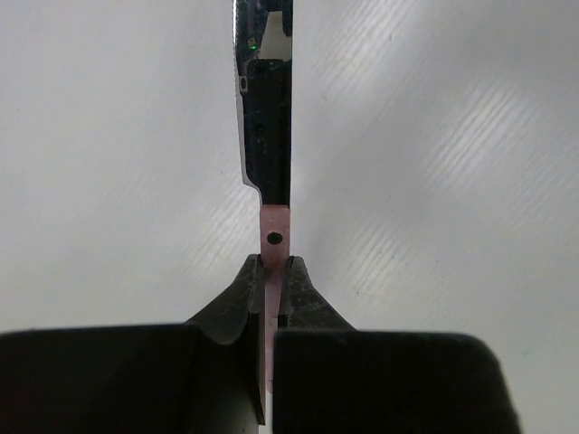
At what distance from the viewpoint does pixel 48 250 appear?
9.43 inches

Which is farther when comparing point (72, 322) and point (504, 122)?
point (72, 322)

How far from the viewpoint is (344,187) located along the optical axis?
0.720 feet

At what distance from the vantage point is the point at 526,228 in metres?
0.217

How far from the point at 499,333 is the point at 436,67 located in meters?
0.173

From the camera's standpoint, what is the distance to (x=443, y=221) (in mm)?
219

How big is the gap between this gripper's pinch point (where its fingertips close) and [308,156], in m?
0.090

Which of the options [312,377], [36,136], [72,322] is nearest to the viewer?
[312,377]

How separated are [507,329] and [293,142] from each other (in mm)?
184

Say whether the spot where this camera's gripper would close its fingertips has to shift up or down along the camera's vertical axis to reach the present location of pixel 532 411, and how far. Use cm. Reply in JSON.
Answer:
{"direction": "down", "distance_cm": 11.2}

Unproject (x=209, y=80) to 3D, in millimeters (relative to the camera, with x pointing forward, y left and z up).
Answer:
(212, 50, 86)

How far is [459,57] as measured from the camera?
0.662 ft

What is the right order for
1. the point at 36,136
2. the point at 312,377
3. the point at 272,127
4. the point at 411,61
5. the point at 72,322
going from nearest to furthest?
the point at 312,377, the point at 272,127, the point at 411,61, the point at 36,136, the point at 72,322

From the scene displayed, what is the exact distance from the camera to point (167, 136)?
220 mm

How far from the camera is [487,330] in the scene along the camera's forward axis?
0.230 m

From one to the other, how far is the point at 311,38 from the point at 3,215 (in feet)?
0.764

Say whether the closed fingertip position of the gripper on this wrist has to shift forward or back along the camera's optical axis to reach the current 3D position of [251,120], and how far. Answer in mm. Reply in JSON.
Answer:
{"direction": "back", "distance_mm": 37}

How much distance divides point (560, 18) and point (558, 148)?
0.233ft

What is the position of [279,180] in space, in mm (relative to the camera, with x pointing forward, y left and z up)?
(123, 4, 14)

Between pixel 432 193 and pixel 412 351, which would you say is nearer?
pixel 412 351

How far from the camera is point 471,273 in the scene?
224 mm

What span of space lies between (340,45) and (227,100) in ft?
0.243

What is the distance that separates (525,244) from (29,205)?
322 millimetres

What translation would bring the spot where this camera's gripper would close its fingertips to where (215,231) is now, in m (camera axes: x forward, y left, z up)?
(0.080, 0.044, 0.010)

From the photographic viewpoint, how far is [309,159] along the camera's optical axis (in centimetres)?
21.8

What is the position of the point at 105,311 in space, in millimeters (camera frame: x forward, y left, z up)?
(245, 130, -62)

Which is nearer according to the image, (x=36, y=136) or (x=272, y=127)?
(x=272, y=127)
